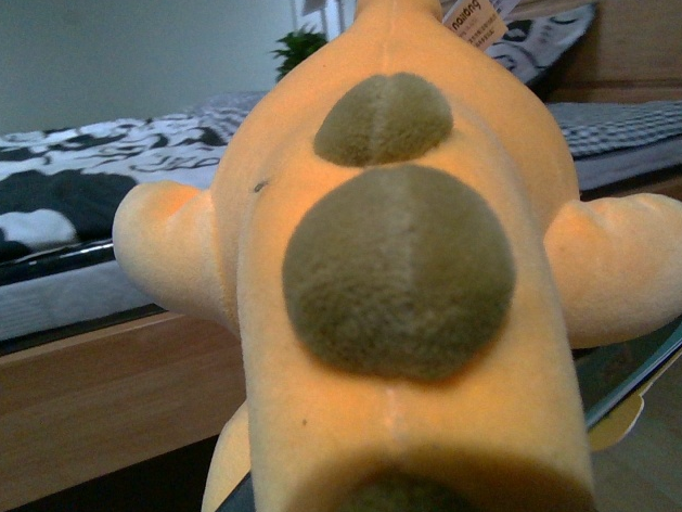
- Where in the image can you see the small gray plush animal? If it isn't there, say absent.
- absent
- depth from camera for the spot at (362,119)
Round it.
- 6cm
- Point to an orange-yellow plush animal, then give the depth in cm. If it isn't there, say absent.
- (395,267), 5cm
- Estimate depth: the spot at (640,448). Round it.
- 8cm
